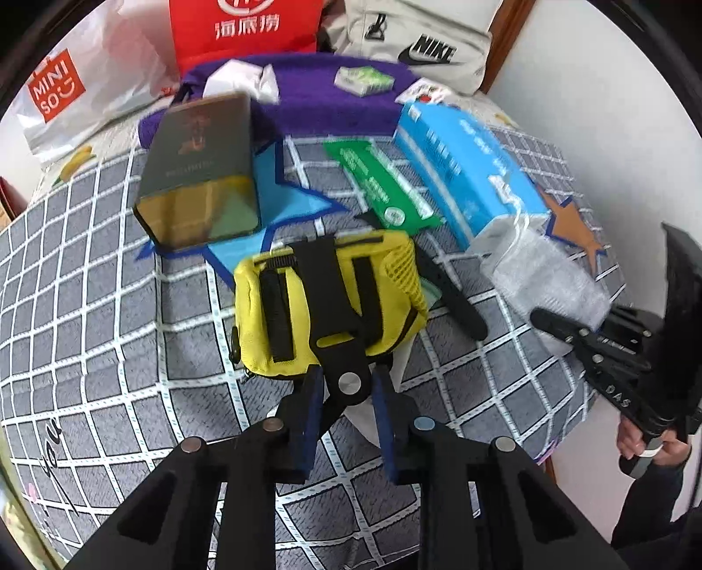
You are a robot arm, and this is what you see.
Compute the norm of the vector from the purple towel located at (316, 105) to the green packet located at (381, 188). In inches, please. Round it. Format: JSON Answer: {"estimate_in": 4}
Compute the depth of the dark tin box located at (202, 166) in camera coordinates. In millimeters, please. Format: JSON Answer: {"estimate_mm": 125}
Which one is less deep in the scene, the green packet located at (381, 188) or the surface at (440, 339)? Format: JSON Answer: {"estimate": "surface at (440, 339)"}
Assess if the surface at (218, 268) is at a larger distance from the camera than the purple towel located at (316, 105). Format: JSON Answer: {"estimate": false}
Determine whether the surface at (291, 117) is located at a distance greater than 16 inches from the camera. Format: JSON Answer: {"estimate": false}
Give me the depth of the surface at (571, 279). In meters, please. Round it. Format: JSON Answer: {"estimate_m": 0.15}
